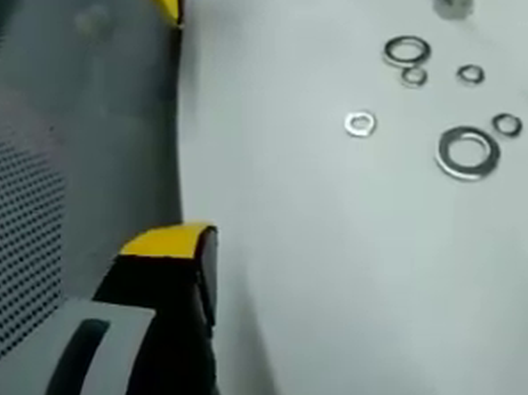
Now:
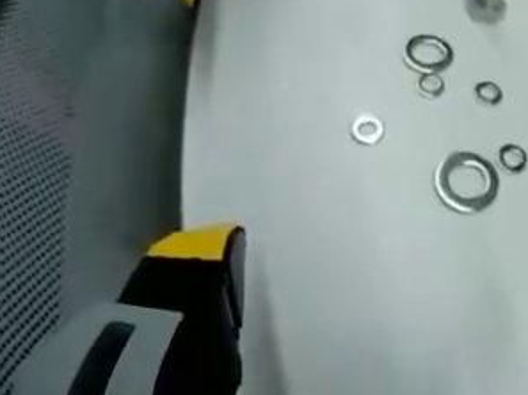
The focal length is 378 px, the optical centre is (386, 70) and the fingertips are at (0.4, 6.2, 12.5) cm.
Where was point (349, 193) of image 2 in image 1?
[350, 181]
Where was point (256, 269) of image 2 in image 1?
[237, 267]
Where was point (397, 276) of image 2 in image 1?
[413, 252]
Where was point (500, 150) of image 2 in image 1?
[493, 120]
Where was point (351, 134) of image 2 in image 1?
[343, 129]
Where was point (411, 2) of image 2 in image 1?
[381, 10]
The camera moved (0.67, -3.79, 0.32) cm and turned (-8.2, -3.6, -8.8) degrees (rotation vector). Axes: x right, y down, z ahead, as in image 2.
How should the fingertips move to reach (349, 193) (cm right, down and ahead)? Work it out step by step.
Match in image 1: (350, 181)
Lens distortion: small
Without the rotation = (350, 181) rotated by (8.2, 3.6, 8.8) degrees = (363, 119)
Parallax in y = 119 - 193 = -74 px
Pixels from centre = 119 - 70 = 49 px
Depth = (focal length * move down - pixels from centre * move ahead) / parallax = (378 * (-3.79) - 49 * 0.32) / (-74) = (-1432.62 - 15.68) / (-74) = -1448.3 / (-74) = 19.6 cm
Right of the camera ≈ -2.0 cm
Down from the camera ≈ 6.6 cm
From the fingertips = (right, down, depth) - fingertips = (-2.0, 6.6, 19.6) - (0.4, 6.2, 12.5) = (-2.4, 0.4, 7.1) cm
Would the fingertips close on that exact spot? no
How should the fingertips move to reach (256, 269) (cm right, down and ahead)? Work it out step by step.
Match in image 1: (237, 267)
Lens distortion: too large to triangulate
Depth ≈ 16.2 cm
Right of the camera ≈ -6.5 cm
Down from the camera ≈ 10.0 cm
From the fingertips = (right, down, depth) - fingertips = (-6.5, 10.0, 16.2) - (0.4, 6.2, 12.5) = (-6.9, 3.8, 3.7) cm
Would the fingertips close on that exact spot? no
